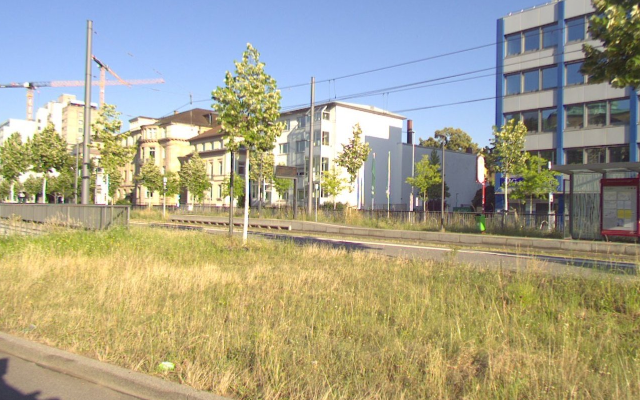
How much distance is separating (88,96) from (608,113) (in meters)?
34.6

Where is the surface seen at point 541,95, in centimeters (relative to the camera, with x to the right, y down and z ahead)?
(1788, -823, 3987)

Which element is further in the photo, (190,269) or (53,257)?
(53,257)

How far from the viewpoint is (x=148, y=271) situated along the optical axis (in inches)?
421

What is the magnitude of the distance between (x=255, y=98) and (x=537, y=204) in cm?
3360

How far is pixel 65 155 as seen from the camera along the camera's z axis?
93.5 feet

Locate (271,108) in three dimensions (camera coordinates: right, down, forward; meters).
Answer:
(-1.30, -2.41, 13.45)

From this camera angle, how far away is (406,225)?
27601mm

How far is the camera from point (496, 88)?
42.8 meters

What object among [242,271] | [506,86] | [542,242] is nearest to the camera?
[242,271]

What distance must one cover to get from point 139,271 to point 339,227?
18.0m

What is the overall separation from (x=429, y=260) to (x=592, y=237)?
41.0 feet

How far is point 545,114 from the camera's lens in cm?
4075

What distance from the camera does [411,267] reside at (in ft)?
31.3

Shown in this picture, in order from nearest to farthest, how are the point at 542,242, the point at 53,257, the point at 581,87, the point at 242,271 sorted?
the point at 242,271, the point at 53,257, the point at 542,242, the point at 581,87

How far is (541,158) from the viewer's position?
131ft

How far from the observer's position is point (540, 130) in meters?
40.1

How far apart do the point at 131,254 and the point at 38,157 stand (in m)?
19.5

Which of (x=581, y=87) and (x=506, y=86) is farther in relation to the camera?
(x=506, y=86)

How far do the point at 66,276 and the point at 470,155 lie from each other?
2906 inches

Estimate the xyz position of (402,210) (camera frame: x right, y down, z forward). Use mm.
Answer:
(10785, 1247, 65510)

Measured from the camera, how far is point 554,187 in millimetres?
36200

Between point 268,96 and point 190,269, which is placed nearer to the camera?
point 190,269
